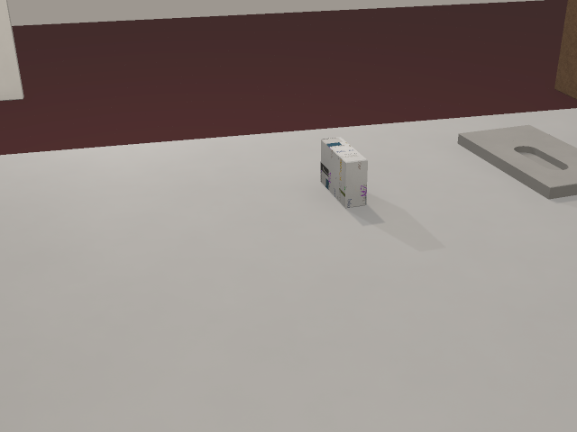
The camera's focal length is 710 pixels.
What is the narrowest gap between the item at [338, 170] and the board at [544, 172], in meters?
0.158
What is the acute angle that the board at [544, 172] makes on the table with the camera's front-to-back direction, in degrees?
18
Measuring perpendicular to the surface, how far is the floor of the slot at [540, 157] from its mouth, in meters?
0.007
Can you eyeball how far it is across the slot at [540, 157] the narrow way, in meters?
0.024
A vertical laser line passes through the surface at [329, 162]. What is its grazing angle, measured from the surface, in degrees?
0
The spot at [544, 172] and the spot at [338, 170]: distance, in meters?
0.199
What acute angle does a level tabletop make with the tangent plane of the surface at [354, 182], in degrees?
90
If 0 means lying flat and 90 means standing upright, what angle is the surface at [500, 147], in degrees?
0
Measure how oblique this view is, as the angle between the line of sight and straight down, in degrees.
65
